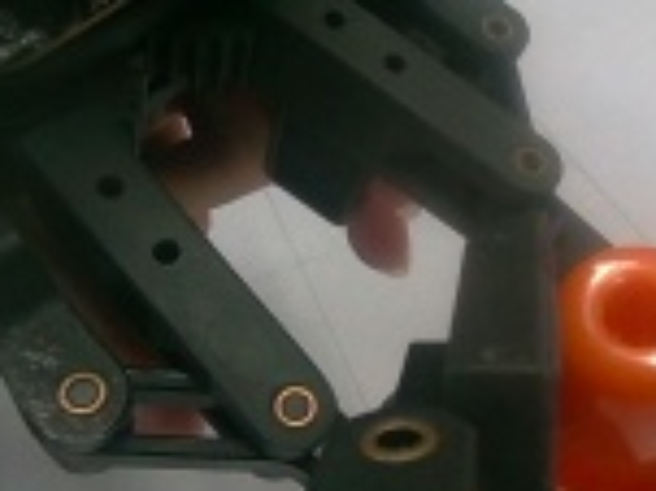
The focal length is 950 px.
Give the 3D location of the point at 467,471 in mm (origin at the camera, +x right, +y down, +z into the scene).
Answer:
(10, 16, 65)

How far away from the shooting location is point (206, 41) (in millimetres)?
138

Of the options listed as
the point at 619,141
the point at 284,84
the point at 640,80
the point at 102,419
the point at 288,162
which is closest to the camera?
the point at 102,419

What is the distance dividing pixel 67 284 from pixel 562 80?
0.251 m

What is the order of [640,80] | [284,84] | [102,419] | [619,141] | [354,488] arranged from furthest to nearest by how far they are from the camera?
[640,80] → [619,141] → [284,84] → [102,419] → [354,488]

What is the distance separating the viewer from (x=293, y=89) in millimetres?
143

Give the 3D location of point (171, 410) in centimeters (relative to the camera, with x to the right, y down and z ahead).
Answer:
(-1.8, 1.9, 11.9)

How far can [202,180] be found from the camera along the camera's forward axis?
0.185m

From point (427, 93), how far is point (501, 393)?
0.068m

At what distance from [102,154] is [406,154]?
0.133 feet

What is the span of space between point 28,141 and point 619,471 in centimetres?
7.8

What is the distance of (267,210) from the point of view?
1.029ft

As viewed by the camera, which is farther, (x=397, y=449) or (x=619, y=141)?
(x=619, y=141)

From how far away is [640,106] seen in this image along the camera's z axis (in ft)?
1.025

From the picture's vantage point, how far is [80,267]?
0.408ft

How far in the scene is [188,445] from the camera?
0.117m

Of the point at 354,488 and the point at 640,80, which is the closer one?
the point at 354,488

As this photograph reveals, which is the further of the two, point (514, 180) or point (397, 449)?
point (514, 180)

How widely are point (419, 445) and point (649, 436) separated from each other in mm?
32

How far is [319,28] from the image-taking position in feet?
0.437

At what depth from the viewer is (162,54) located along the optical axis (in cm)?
13.7

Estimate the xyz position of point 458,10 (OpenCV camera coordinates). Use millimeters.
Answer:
(20, -36, 143)

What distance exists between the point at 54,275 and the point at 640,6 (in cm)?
30.6
